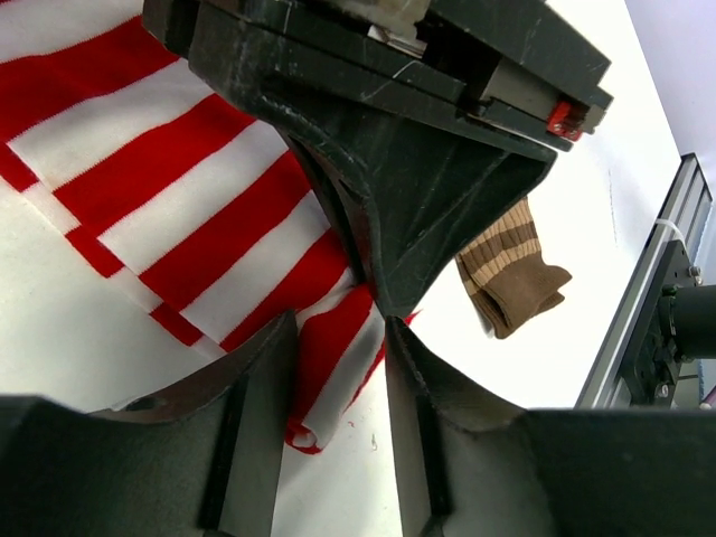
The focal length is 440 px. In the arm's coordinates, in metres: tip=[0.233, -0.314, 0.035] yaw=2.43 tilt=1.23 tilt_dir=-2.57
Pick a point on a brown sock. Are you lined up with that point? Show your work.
Brown sock: at (508, 280)
Spot straight below the gripper: (325, 325)
Error right in the picture ≈ 0.121 m
Error up in the picture ≈ 0.034 m
Picture right, in the arm's axes = (cos(yaw), sin(yaw)) = (cos(2.43), sin(2.43)) = (-0.757, 0.653)
Picture up, in the arm's axes = (-sin(yaw), cos(yaw)) = (-0.653, -0.757)
Move = error right * picture right + error up * picture up = 0.121 * (-0.757, 0.653) + 0.034 * (-0.653, -0.757) = (-0.114, 0.053) m
Goal = tip + move = (0.233, -0.314) + (-0.114, 0.053) = (0.119, -0.261) m
Distance to move = sqrt((-0.114)^2 + 0.053^2) = 0.126 m
Lined up (within 0.02 m)? 0.126 >= 0.02, so no
